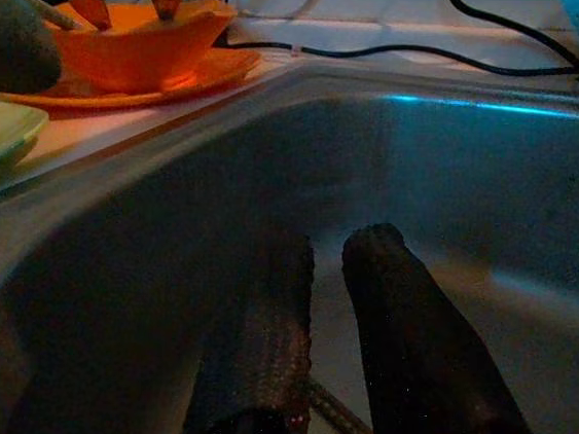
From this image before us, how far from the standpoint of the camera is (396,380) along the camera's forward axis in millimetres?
64

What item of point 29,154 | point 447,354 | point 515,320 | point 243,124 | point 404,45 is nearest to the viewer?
point 447,354

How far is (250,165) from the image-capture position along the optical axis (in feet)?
1.042

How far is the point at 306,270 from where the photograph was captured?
8.3cm

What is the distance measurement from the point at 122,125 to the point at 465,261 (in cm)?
31.2

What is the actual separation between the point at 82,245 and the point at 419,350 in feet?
0.608

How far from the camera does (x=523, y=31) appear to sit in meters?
0.329

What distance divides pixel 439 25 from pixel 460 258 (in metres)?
0.229

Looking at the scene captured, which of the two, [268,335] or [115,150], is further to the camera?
[115,150]

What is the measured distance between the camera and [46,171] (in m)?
0.233

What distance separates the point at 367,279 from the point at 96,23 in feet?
0.997

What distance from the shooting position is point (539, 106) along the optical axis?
30.5 centimetres

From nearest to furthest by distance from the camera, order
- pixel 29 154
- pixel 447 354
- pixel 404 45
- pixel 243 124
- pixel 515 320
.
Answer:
pixel 447 354
pixel 29 154
pixel 243 124
pixel 515 320
pixel 404 45

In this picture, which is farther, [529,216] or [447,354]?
[529,216]

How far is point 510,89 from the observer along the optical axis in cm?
32.4

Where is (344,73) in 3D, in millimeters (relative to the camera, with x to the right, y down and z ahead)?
(52, -137, 389)

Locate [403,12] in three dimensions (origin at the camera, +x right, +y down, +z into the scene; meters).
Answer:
(0.116, -0.208, 0.409)

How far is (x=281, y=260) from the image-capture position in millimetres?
81

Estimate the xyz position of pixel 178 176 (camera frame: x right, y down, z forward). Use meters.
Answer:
(-0.070, -0.026, 0.263)

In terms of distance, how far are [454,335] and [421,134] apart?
0.312m

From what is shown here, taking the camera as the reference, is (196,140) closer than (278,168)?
Yes

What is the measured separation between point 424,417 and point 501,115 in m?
0.315

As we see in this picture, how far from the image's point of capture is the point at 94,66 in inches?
12.63
